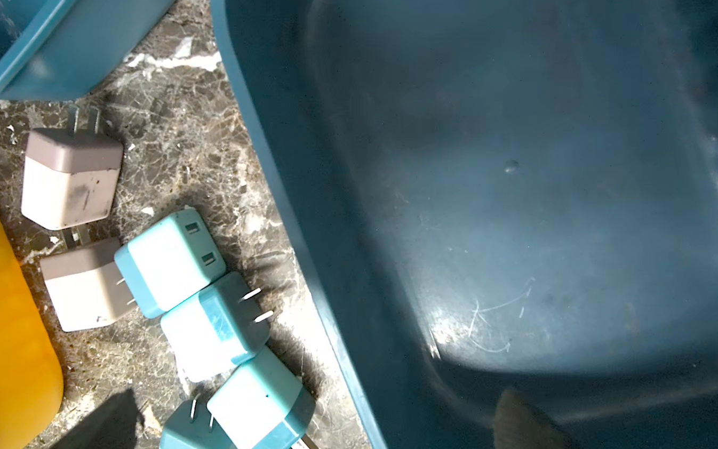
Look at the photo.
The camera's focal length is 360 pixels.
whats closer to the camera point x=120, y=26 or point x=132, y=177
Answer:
point x=120, y=26
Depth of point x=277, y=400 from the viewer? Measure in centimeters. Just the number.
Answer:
18.5
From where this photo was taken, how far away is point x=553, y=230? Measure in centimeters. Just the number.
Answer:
17.1
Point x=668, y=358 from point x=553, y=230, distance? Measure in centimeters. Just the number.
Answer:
6.8
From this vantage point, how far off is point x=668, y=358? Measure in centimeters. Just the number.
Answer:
17.6
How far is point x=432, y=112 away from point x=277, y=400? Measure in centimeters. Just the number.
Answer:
15.2
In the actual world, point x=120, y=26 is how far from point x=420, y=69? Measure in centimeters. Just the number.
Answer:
14.3
